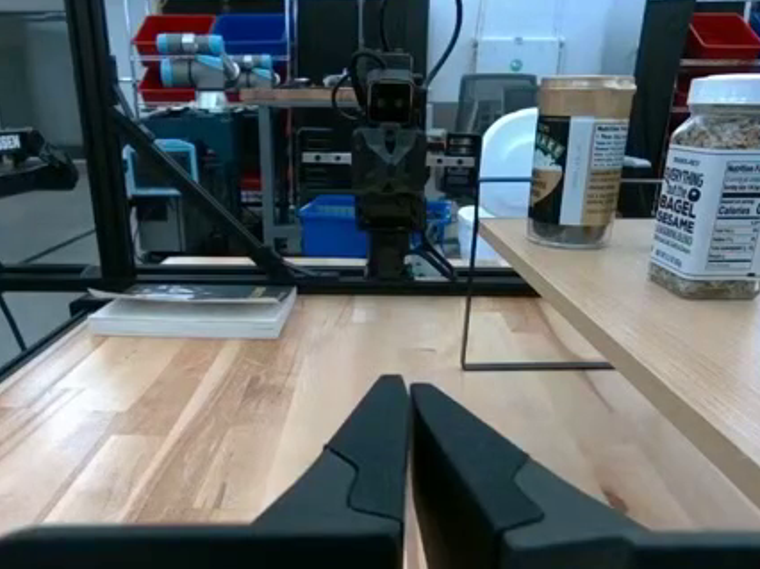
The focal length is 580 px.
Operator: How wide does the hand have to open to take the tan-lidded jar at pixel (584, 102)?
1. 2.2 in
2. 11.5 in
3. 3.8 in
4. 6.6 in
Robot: 1.
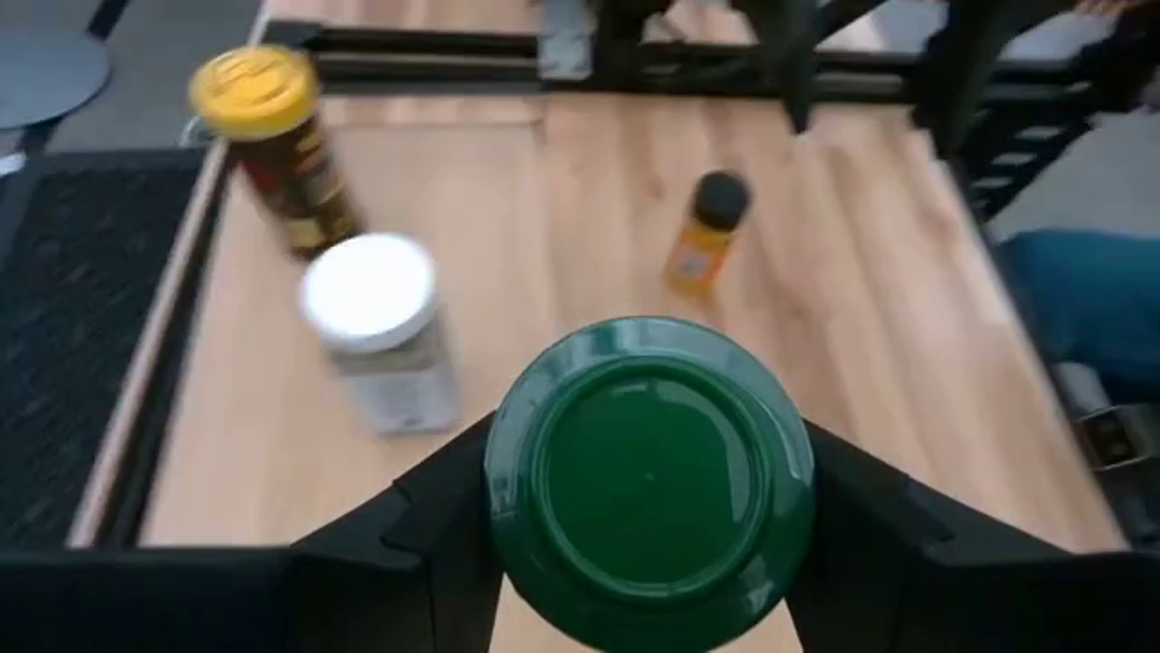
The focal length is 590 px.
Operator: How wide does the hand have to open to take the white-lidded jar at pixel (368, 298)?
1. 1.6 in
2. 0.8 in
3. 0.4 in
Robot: 1.
